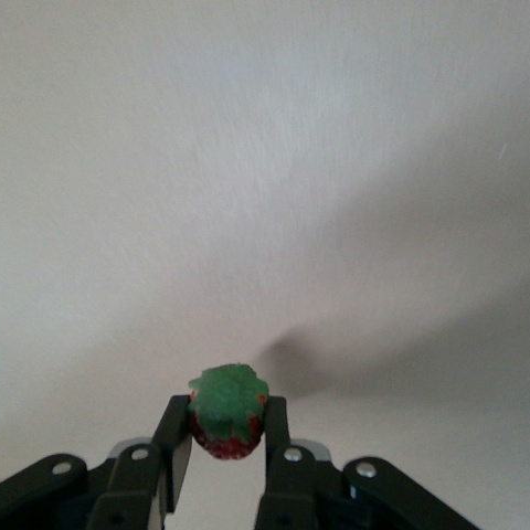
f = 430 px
[request] Tell me the width of the strawberry at (x=229, y=396) in the real world. Tell me briefly.
[reply] The true width of the strawberry at (x=229, y=396) is 0.026 m.
[request] Can you tell how far the strawberry at (x=229, y=396) is from the camera? Use a full sentence.
[reply] The photo places the strawberry at (x=229, y=396) at a depth of 0.146 m.
